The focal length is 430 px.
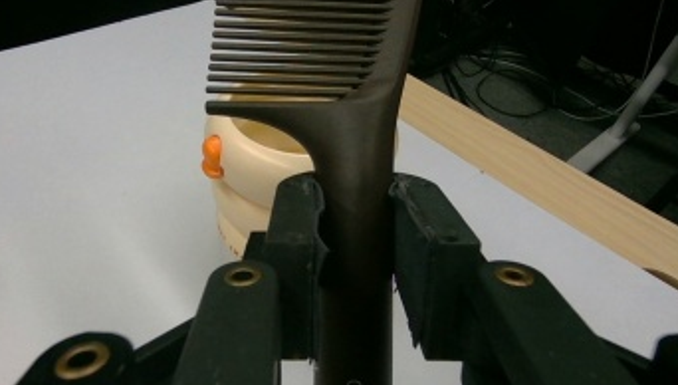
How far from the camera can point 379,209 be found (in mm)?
98

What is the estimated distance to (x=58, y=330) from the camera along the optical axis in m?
0.225

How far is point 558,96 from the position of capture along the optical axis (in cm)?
163.7

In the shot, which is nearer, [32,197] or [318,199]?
[318,199]

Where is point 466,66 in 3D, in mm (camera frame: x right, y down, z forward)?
(518, -512, 1764)

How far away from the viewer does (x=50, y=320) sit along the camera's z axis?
0.229m

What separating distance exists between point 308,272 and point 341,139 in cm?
3.4

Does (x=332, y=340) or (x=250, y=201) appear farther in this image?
(x=250, y=201)

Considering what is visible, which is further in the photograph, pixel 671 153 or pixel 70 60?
pixel 671 153

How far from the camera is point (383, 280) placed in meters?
0.097

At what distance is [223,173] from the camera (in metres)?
0.207

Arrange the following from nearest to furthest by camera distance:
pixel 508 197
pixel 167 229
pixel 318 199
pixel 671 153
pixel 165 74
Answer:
pixel 318 199, pixel 167 229, pixel 508 197, pixel 165 74, pixel 671 153

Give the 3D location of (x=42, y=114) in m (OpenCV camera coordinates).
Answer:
(-0.249, -0.066, 0.347)

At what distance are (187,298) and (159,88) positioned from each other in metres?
0.227

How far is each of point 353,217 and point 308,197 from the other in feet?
0.039

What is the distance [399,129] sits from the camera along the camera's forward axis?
37.9cm

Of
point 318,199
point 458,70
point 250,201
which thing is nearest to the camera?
point 318,199

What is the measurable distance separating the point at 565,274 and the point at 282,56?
10.19 inches

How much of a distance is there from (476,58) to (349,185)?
1.898 meters

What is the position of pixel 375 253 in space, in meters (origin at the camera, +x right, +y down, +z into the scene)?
(0.008, 0.013, 0.097)

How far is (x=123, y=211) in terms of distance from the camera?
28.5cm

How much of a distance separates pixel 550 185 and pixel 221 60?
34.8 centimetres

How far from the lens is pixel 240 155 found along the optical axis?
0.197 meters
